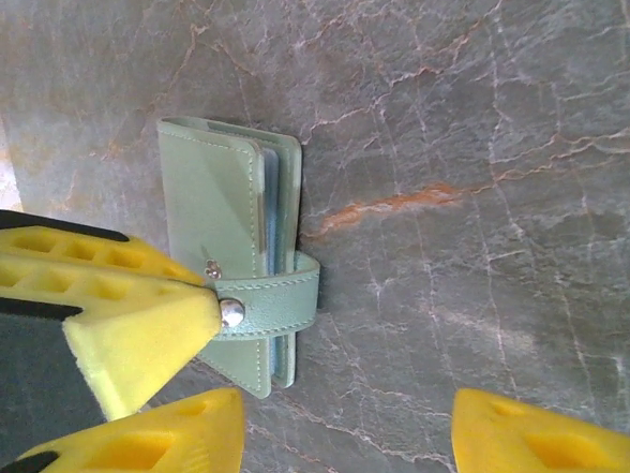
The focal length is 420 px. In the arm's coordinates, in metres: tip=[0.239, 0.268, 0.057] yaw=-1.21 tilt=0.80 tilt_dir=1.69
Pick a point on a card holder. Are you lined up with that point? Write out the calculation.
Card holder: at (229, 176)
Going straight down, the gripper lands at: (447, 344)
Error right in the picture ≈ -0.074 m
Error up in the picture ≈ 0.044 m
Picture right, in the arm's axes = (cos(yaw), sin(yaw)) = (cos(-1.21), sin(-1.21)) = (0.353, -0.936)
Picture up, in the arm's axes = (-sin(yaw), cos(yaw)) = (0.936, 0.353)
Move = error right × picture right + error up × picture up = -0.074 × (0.353, -0.936) + 0.044 × (0.936, 0.353) = (0.015, 0.085) m
Target = tip + move = (0.239, 0.268) + (0.015, 0.085) = (0.254, 0.353) m
Distance to move = √(0.015² + 0.085²) = 0.086 m
Lined up (within 0.02 m)? 0.086 ≥ 0.02, so no
